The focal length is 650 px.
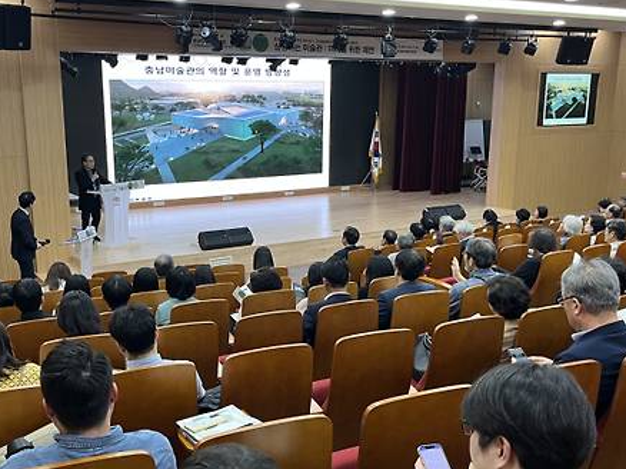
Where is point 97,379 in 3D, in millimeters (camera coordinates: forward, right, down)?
(1848, -627, 423)

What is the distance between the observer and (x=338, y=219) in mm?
12692

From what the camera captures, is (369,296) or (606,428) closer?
(606,428)

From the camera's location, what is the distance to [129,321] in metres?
2.83

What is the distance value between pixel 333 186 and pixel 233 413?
46.9ft

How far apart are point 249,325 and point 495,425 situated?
2413 mm

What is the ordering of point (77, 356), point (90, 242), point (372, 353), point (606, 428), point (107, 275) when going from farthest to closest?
1. point (90, 242)
2. point (107, 275)
3. point (372, 353)
4. point (606, 428)
5. point (77, 356)

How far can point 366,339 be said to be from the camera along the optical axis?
3016 mm

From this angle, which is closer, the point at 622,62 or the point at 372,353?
the point at 372,353

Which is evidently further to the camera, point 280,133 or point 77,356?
point 280,133

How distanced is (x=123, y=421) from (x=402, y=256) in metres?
2.40

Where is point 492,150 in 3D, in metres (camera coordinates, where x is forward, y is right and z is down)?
(13.77, 3.71, -1.73)

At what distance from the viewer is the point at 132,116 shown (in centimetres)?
1366

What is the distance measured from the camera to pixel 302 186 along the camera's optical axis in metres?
16.0

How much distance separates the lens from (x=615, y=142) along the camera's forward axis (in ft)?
49.5

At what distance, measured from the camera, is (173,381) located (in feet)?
8.57

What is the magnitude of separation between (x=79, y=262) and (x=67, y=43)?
3120 mm

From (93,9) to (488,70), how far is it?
12.3m

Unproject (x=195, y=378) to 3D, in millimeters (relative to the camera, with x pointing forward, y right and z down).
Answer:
(2670, -493, 600)

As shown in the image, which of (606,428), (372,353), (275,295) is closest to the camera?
(606,428)

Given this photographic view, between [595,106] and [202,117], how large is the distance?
8.71 meters

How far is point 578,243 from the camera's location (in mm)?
6630

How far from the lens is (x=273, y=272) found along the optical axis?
5.07 m
